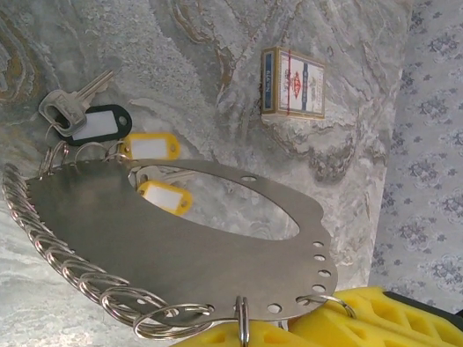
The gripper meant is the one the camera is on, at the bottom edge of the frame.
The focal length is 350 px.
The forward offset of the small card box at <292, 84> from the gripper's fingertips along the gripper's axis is 28 centimeters.
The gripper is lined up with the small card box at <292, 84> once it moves 5 centimeters right and 4 centimeters up.
